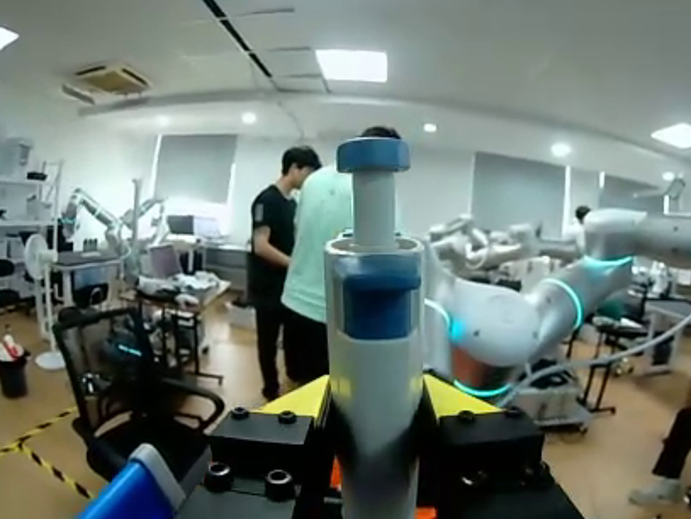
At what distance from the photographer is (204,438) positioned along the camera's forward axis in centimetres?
115.6

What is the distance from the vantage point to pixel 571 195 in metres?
5.014

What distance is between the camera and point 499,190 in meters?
5.101

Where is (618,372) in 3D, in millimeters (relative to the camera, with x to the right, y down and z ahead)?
(2726, 1192, 2747)

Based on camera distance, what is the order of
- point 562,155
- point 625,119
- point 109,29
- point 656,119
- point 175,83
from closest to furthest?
1. point 109,29
2. point 656,119
3. point 625,119
4. point 175,83
5. point 562,155

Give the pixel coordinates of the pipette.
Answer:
(372,311)

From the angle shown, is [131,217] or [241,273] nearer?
[131,217]

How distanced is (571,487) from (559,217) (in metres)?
4.753

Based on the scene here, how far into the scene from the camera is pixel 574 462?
1529 mm

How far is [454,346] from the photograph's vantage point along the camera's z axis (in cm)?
35.9

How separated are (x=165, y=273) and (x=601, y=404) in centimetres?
331.6

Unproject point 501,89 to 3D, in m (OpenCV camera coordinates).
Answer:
(1.467, -1.625, 2.923)

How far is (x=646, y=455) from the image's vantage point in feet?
4.564

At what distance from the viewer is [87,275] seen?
2.691m

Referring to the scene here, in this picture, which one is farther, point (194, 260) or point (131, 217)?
point (194, 260)

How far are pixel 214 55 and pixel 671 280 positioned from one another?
18.632ft

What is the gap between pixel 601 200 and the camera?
4.863 metres

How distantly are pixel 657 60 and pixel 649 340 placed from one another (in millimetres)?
2591
